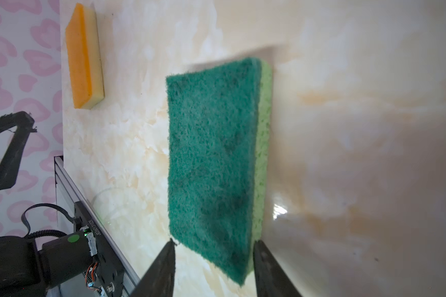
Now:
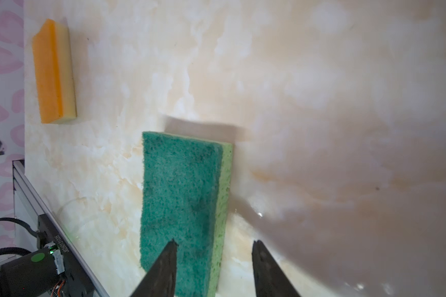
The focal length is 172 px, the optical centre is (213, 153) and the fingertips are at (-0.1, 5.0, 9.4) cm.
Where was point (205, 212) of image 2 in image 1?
[243, 146]
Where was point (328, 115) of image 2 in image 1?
out of view
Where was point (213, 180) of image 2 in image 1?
[252, 104]
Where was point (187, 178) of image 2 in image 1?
[219, 114]
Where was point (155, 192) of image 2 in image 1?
[182, 143]
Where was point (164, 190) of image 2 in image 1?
[192, 137]
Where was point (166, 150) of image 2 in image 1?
[193, 89]
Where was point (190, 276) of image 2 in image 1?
[228, 233]
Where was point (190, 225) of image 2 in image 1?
[225, 169]
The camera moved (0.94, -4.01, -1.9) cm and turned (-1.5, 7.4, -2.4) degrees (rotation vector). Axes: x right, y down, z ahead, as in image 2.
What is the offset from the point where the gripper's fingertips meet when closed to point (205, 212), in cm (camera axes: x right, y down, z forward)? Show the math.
In image 1: (243, 146)
Lens distortion: small
With the camera's turn undone = (243, 146) rotated by (1.5, -7.4, 2.4) degrees = (221, 142)
Shift in y = 142 − 212 = -70 px
Pixels from centre = 142 − 153 = -11 px
Depth = (focal length × move down − pixels from centre × move ahead) ÷ shift = (172 × (-4.01) − (-11) × (-1.9)) ÷ (-70) = (-689.72 − 20.9) ÷ (-70) = -710.62 ÷ (-70) = 10.2 cm
Right of the camera ≈ -0.5 cm
Down from the camera ≈ 3.3 cm
From the fingertips = (right, down, depth) − fingertips = (-0.5, 3.3, 10.2) − (-0.1, 5.0, 9.4) = (-0.4, -1.7, 0.8) cm
Between the fingers? maybe
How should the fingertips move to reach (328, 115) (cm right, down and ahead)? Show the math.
In image 1: out of view, so can't triangulate
Estimated depth ≈ 9.0 cm
Right of the camera ≈ 6.0 cm
Down from the camera ≈ -1.8 cm
From the fingertips = (right, down, depth) − fingertips = (6.0, -1.8, 9.0) − (-0.1, 5.0, 9.4) = (6.1, -6.8, -0.4) cm
Between the fingers? no
